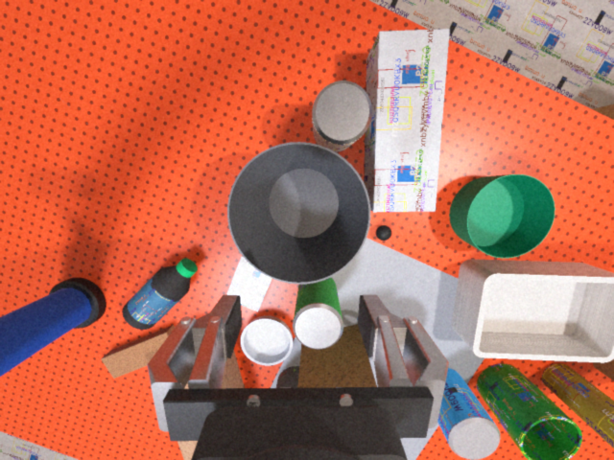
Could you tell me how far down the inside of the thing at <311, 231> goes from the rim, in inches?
5.2
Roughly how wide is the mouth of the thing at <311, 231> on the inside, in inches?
6.2
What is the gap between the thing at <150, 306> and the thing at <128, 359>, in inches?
0.8
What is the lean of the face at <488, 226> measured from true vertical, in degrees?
90
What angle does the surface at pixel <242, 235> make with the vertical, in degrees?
6
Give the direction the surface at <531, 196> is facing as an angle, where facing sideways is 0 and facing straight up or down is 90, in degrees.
4
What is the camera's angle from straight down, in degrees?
12
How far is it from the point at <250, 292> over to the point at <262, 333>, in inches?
3.6
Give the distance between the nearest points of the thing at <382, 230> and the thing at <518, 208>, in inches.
3.8
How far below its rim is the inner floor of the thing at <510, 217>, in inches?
2.0
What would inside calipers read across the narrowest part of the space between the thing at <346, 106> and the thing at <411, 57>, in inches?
0.5
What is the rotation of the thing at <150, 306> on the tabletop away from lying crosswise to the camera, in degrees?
44
